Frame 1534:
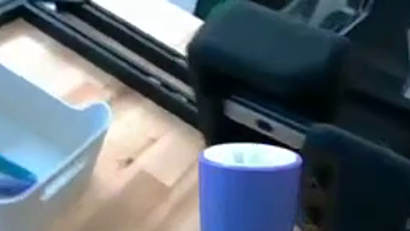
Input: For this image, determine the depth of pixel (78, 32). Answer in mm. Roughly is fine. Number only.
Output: 604
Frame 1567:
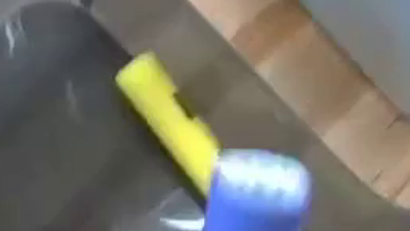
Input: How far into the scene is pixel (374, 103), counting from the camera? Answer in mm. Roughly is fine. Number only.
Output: 247
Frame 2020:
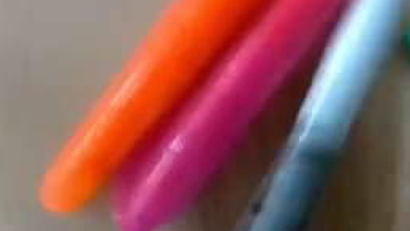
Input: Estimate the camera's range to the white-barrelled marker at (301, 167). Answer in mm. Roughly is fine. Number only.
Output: 95
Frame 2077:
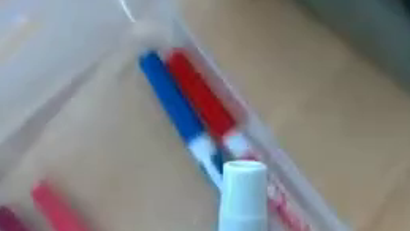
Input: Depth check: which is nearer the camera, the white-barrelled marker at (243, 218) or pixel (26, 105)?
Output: white-barrelled marker at (243, 218)
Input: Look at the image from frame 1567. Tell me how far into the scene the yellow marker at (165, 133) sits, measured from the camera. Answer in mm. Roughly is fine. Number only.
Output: 198
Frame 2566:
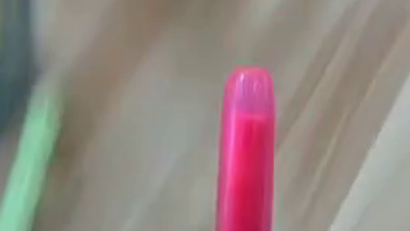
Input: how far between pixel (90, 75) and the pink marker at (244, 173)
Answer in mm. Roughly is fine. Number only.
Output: 194
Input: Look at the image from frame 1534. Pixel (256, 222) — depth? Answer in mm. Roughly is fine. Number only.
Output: 86
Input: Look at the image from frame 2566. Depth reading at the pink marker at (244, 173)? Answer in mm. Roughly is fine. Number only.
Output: 91
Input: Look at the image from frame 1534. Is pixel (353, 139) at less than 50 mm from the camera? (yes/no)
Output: no
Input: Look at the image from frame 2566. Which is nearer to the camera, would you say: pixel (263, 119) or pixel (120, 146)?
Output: pixel (263, 119)
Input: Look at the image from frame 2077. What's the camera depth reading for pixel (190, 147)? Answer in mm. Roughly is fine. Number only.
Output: 242
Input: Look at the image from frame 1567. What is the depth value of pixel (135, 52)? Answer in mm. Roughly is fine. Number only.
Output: 218
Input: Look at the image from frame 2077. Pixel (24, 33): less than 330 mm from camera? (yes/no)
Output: yes
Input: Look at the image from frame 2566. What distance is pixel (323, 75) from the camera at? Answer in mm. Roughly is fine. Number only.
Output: 288
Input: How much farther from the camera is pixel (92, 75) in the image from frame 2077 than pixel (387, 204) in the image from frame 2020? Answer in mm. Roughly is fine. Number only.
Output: 151
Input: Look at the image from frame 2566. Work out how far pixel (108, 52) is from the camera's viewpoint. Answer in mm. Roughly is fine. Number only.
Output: 276
